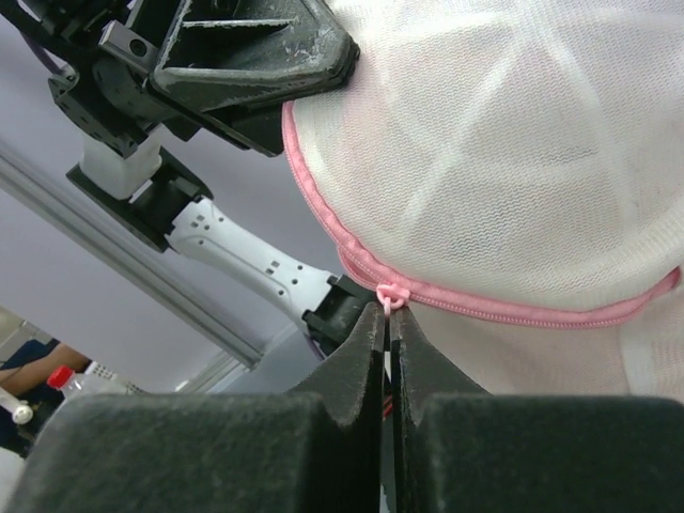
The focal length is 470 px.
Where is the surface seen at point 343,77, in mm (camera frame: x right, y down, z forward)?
(1, -52, 137)

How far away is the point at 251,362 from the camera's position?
855 mm

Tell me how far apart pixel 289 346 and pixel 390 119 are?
71.4 cm

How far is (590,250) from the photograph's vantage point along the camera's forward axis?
0.408ft

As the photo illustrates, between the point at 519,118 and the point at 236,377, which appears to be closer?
the point at 519,118

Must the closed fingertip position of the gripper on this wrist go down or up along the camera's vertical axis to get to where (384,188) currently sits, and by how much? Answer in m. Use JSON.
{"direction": "up", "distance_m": 0.037}

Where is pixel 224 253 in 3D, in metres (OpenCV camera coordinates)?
(-0.125, -0.003, 0.519)

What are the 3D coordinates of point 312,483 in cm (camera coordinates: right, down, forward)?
(-0.2, 1.8, 3.7)

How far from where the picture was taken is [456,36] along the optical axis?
0.12 meters

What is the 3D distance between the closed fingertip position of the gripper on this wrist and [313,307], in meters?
0.34

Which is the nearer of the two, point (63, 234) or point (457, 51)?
point (457, 51)

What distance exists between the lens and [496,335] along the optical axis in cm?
15.7

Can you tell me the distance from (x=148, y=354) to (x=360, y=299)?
56.6 centimetres

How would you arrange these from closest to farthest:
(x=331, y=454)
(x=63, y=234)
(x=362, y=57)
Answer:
1. (x=331, y=454)
2. (x=362, y=57)
3. (x=63, y=234)

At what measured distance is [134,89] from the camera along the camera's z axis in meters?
0.27

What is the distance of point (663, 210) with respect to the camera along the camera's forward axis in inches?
4.76

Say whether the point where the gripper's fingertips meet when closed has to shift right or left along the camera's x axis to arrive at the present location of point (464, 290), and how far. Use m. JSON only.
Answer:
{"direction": "right", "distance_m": 0.021}

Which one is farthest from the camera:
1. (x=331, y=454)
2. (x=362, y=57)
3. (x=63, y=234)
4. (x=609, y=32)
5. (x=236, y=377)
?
(x=236, y=377)

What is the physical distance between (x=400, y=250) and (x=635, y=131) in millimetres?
71

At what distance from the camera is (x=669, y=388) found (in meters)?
0.15

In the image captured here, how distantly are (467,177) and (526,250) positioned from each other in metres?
0.03

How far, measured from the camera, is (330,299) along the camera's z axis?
0.49 m

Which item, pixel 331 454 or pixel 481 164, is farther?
pixel 481 164

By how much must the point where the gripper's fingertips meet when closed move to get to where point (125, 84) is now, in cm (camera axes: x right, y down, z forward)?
(-13.3, -11.2, 12.2)

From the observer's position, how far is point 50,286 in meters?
0.80

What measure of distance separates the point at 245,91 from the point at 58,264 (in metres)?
0.75

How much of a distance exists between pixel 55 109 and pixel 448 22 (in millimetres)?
680
